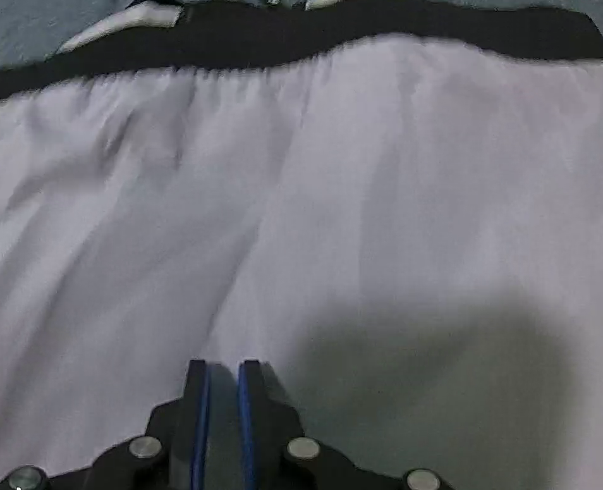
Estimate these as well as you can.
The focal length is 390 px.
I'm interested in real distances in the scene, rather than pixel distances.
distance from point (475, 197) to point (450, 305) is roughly 35 millimeters
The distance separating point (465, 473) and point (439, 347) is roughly 38 millimeters.
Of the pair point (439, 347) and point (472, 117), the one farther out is point (472, 117).
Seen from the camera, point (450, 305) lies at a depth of 102 millimeters.
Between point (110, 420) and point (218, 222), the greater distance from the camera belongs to point (218, 222).
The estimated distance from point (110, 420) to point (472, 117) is 149 millimeters.
